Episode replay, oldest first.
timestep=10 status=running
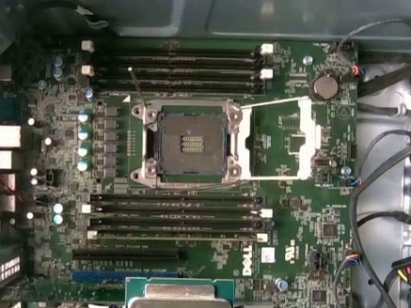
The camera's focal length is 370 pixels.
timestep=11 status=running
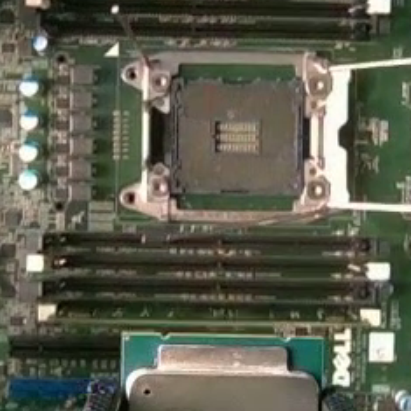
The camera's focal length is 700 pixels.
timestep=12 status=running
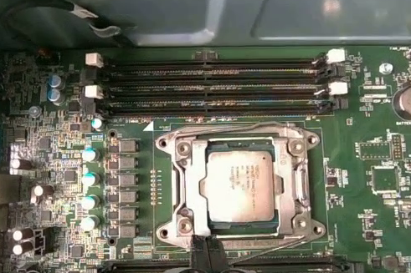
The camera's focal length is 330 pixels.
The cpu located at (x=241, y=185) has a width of 4 centimetres.
